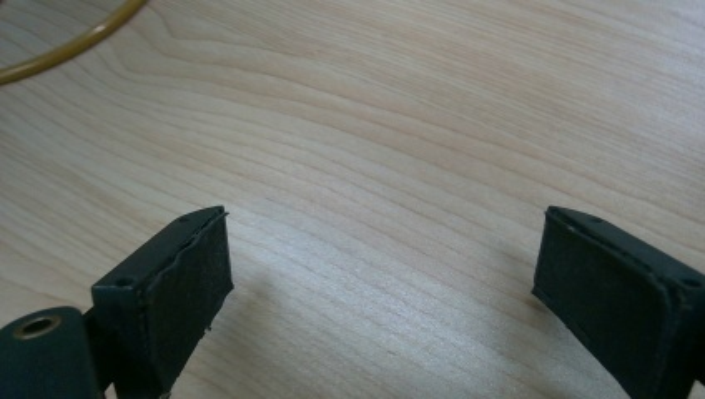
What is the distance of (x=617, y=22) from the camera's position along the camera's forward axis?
155mm

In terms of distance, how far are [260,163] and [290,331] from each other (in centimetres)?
5.9

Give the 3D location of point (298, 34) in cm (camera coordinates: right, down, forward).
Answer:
(-2.4, -7.3, 15.9)

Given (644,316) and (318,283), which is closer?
(644,316)

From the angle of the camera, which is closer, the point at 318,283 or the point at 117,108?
the point at 318,283

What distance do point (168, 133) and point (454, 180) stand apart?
0.353 feet

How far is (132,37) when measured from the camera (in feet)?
0.532

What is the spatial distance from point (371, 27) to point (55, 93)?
136 millimetres

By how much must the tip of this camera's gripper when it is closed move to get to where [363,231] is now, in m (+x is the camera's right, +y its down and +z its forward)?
(-0.005, 0.004, 0.005)

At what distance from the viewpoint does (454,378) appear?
98 mm

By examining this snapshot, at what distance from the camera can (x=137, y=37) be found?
162 mm

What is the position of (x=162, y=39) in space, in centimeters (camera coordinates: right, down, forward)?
(-8.5, -7.2, 16.1)

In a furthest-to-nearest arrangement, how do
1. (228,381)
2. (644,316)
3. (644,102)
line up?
(644,102) → (228,381) → (644,316)

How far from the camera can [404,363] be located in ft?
0.327

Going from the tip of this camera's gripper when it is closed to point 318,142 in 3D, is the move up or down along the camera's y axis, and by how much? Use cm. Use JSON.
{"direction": "up", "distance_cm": 2.7}

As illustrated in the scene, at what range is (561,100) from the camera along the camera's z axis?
0.138m

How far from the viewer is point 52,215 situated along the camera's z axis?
12.3cm

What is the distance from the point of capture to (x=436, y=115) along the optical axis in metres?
0.137

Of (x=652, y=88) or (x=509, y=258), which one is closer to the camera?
(x=509, y=258)

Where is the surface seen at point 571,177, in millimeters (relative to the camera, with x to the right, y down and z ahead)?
(75, -8, 123)

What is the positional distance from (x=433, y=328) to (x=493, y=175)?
0.183ft

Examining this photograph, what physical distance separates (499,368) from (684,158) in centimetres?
10.0

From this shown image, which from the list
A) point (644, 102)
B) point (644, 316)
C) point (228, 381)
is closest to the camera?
point (644, 316)

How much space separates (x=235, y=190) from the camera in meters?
0.125

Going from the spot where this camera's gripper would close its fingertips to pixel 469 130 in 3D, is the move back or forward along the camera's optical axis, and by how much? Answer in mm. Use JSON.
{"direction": "forward", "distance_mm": 21}

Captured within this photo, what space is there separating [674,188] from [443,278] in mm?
85

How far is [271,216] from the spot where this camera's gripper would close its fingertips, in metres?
0.036
